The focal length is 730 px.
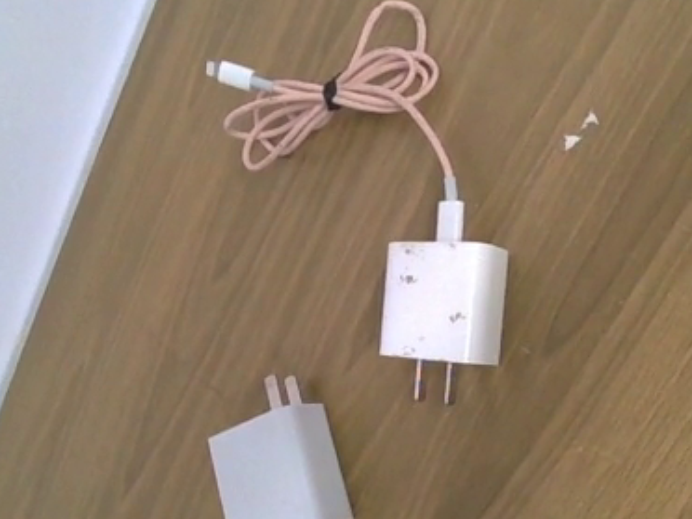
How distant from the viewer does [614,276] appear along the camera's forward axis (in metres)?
0.243

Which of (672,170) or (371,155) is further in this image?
(371,155)

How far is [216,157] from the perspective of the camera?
1.219 ft

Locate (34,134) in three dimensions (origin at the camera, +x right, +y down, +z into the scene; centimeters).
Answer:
(-17.5, -6.9, 43.1)

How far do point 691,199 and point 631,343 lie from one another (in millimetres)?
50

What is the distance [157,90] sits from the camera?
0.407m

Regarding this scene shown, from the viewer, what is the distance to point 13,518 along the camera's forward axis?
434 millimetres

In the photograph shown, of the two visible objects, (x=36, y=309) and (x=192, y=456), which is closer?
(x=192, y=456)

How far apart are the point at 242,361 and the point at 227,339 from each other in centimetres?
1.5

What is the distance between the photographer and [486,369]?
26.7cm

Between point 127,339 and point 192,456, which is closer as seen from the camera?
point 192,456

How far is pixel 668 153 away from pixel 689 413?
3.38 inches

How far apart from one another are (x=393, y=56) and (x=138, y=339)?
0.198 m

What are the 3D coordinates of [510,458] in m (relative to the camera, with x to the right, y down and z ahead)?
(0.059, 0.072, 0.255)

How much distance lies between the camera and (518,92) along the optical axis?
0.277 metres

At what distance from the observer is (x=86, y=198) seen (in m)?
0.431

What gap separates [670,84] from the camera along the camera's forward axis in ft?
0.796
